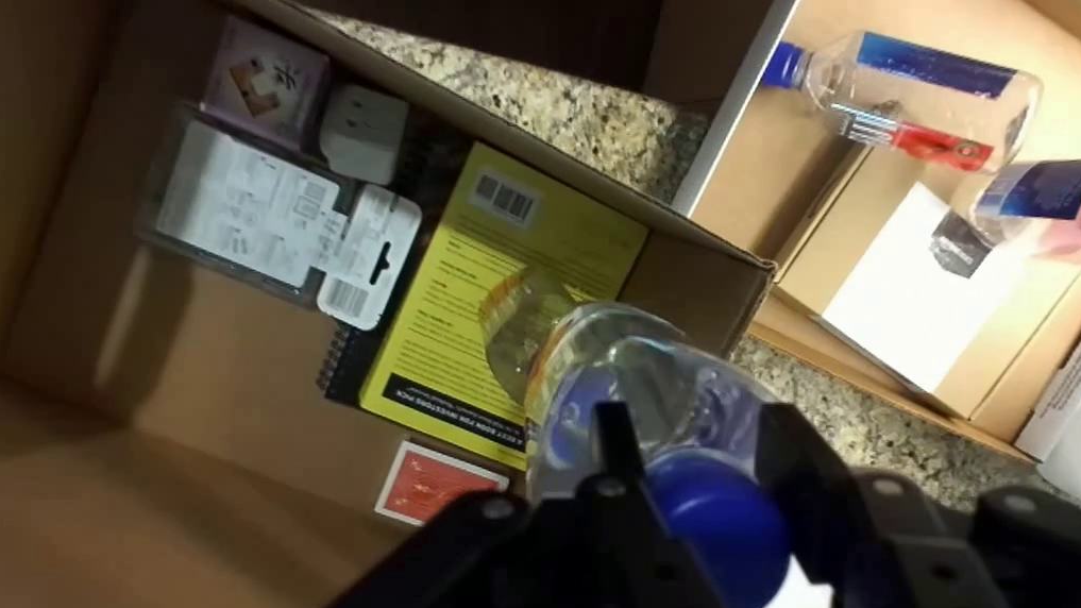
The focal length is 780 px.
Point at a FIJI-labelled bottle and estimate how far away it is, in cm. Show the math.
Location: (928, 102)
Edges: (769, 62), (1027, 129)
Apparent size = √((1027 − 769)² + (129 − 62)²) = 267 px
Real size ≈ 17.7 cm
Depth = focal length × real size / apparent size = 780 × 17.7 / 267 = 51.7 cm
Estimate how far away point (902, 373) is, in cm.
65.4
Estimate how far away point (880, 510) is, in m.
0.120
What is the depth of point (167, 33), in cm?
51.5
